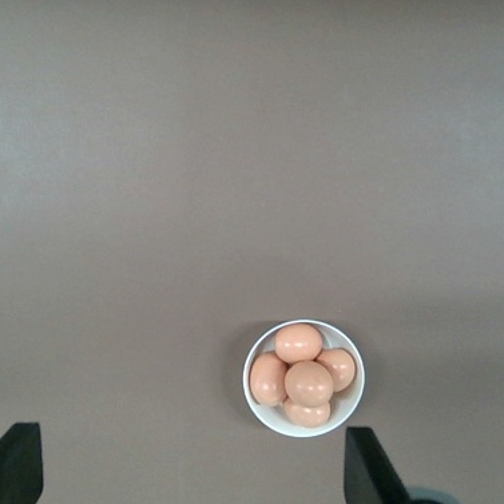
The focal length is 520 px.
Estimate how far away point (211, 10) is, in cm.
52.2
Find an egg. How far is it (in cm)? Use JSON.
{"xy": [340, 364], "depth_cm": 50.7}
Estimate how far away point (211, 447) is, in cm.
56.2
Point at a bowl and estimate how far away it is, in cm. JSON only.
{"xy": [345, 400], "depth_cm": 51.7}
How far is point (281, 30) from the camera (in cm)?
52.4
